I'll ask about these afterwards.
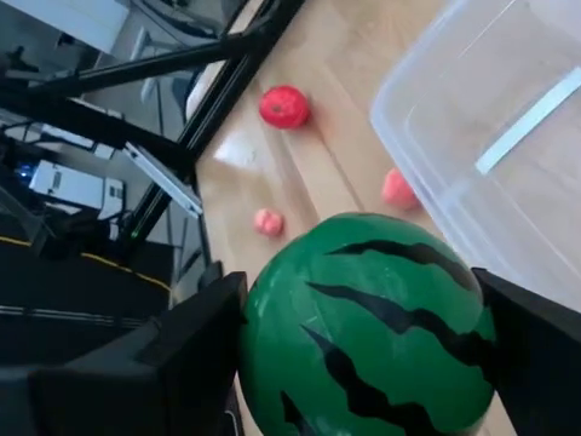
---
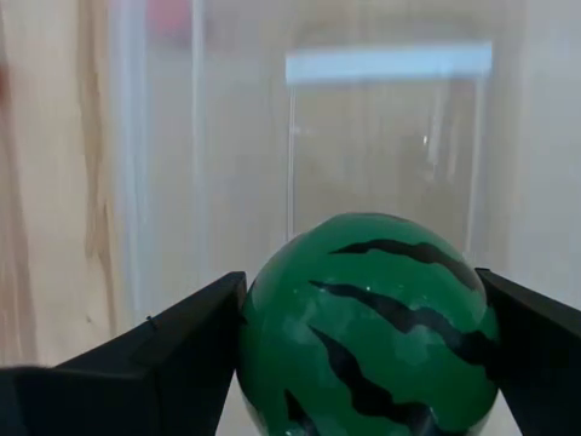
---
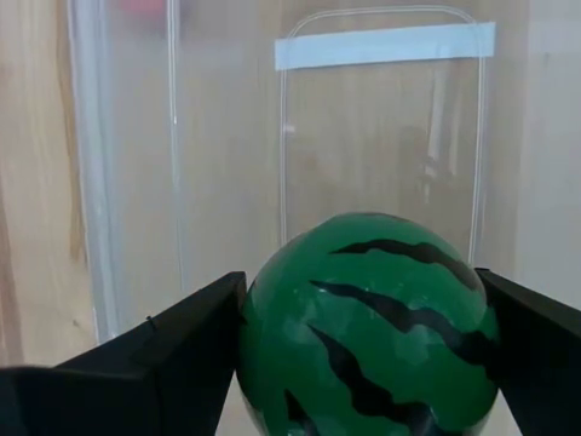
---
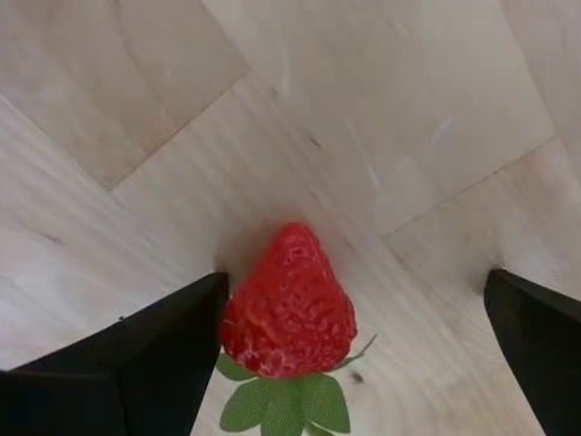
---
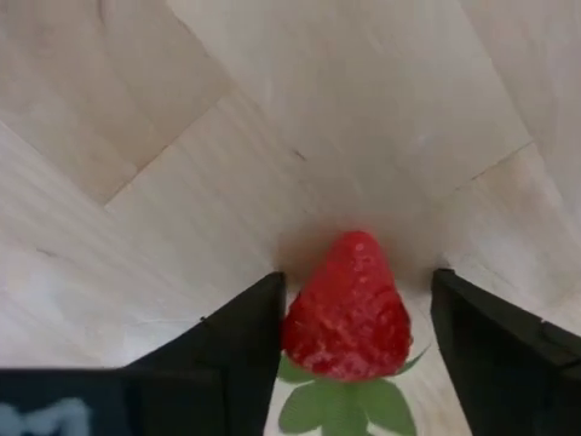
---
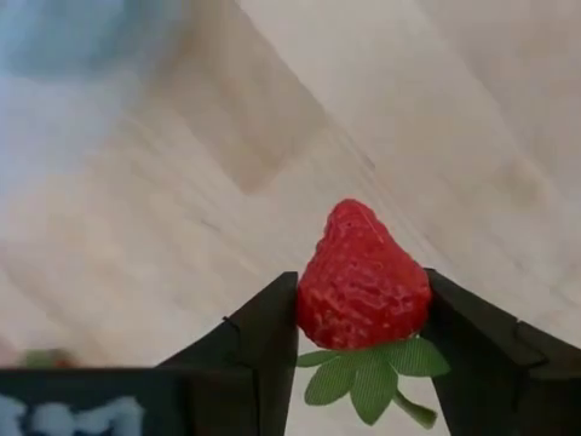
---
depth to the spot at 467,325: 2.8 inches
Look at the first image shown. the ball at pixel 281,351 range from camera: 2.9 inches
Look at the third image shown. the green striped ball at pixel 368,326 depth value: 2.7 inches
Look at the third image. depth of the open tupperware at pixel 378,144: 6.0 inches
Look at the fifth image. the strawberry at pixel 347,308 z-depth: 3.6 inches
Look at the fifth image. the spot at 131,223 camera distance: 4.1 inches
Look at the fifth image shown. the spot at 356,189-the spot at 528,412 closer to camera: The spot at 528,412
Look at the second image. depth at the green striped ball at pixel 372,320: 2.7 inches
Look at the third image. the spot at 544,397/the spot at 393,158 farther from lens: The spot at 393,158
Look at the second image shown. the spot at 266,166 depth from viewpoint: 6.9 inches
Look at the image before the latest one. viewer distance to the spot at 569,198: 3.6 inches
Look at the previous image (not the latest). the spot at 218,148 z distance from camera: 3.7 inches
